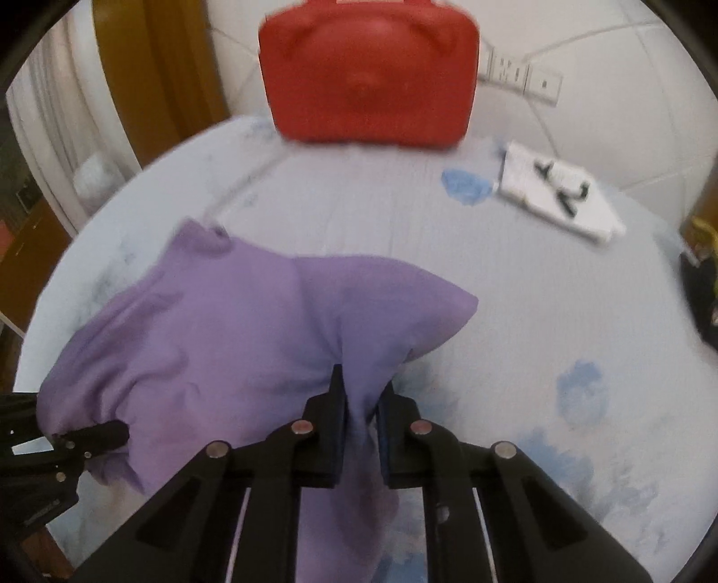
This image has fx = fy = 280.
Question: What's the camera depth reading for the spot at (334, 175) in centimetres? Round it. Tell me briefly.
Answer: The estimated depth of the spot at (334, 175) from the camera is 32 cm.

Question: The spot at (398, 157) is how far from the camera in centimetres? Round it. Tell me briefly.
Answer: Relative to the camera, the spot at (398, 157) sits at a depth of 35 cm.

Question: How much distance separates the camera from the spot at (429, 250) in centimetres? Round it. Tell me briefly.
Answer: The camera is separated from the spot at (429, 250) by 24 cm.

Question: Does the spot at (376, 184) lie beyond 20 cm of the camera? Return a boolean.
Answer: true

Question: What distance is there between the spot at (153, 199) and the spot at (429, 250) in centimetres? Round it. Tell me briefly.
Answer: distance from the spot at (153, 199) to the spot at (429, 250) is roughly 44 cm

Question: More than 20 cm between the camera and the spot at (153, 199)? Return a boolean.
Answer: true

Question: Depth ordering question: the spot at (233, 284) in front of the spot at (564, 192) relative to the camera? Return a boolean.
Answer: true

Question: Find the distance between the spot at (233, 284) and the spot at (564, 192). In centimetres, please. Round it. Tell me briefly.
Answer: Taking depth into account, the spot at (233, 284) and the spot at (564, 192) are 42 cm apart.

